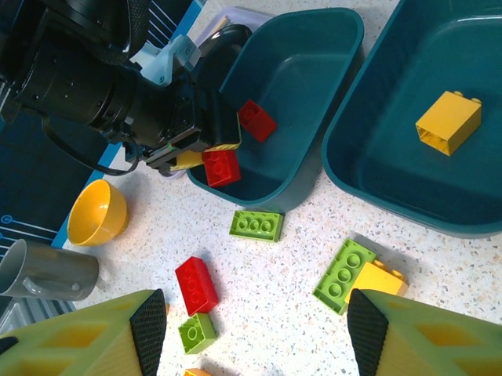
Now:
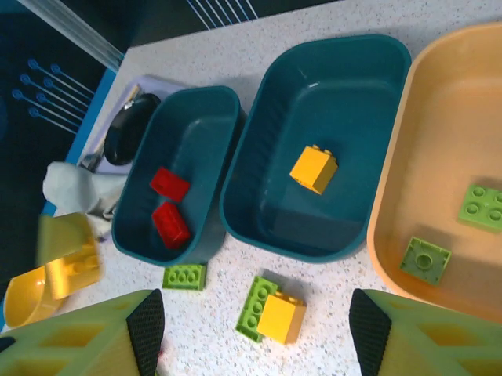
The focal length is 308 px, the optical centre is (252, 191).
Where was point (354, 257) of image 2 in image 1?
[487, 239]
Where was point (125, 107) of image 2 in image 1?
[212, 37]
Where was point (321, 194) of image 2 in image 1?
[450, 156]
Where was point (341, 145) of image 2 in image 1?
[490, 97]
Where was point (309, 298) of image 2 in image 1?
[414, 277]
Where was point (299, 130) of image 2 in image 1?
[428, 76]
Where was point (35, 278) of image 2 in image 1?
[99, 201]
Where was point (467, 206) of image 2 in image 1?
out of view
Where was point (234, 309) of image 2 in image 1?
[311, 272]
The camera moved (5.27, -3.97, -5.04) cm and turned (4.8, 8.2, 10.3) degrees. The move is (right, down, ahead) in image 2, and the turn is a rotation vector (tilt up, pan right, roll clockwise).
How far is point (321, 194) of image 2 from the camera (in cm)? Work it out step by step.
Same point in image 1: (450, 156)
Lens distortion: small
Corrected for the turn = (450, 156) rotated by (-4.8, -8.2, -10.3) degrees = (385, 155)
Parallax in x = 385 - 321 = 64 px
Pixels from centre = 385 - 252 = 133 px
Depth = (focal length · move right - pixels from centre · move ahead) / parallax = (308 · 5.27 - 133 · (-5.04)) / 64 = (1623.16 - (-670.32)) / 64 = 2293.48 / 64 = 35.8 cm
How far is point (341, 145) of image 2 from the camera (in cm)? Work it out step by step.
Same point in image 1: (490, 97)
Lens distortion: small
Corrected for the turn = (490, 97) rotated by (-4.8, -8.2, -10.3) degrees = (406, 99)
Parallax in x = 406 - 341 = 65 px
Pixels from centre = 406 - 252 = 154 px
Depth = (focal length · move right - pixels from centre · move ahead) / parallax = (308 · 5.27 - 154 · (-5.04)) / 65 = (1623.16 - (-776.16)) / 65 = 2399.32 / 65 = 36.9 cm
